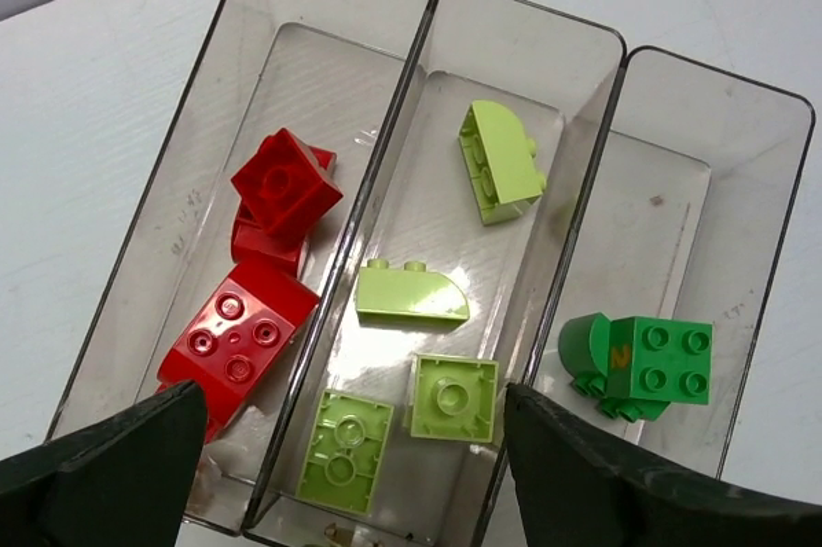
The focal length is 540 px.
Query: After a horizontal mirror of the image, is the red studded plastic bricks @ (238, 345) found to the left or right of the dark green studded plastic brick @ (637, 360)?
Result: Right
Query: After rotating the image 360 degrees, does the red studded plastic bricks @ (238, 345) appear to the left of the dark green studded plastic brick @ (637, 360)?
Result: Yes
